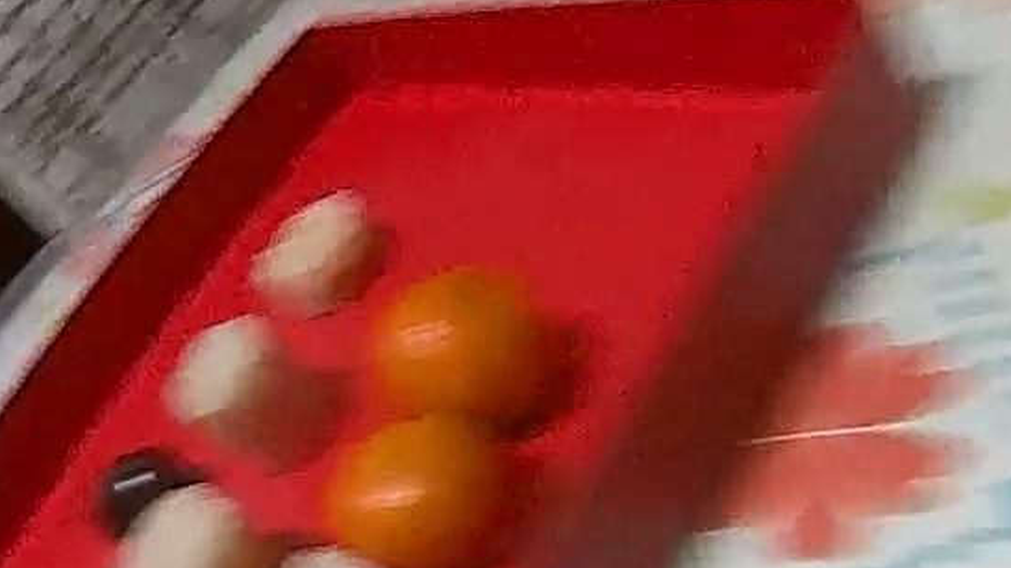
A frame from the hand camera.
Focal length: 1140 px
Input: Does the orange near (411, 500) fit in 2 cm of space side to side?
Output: no
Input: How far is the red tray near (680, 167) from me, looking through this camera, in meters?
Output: about 0.278 m
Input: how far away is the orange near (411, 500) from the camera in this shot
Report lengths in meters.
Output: about 0.213 m
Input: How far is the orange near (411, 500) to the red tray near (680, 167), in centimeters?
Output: about 11.3 cm
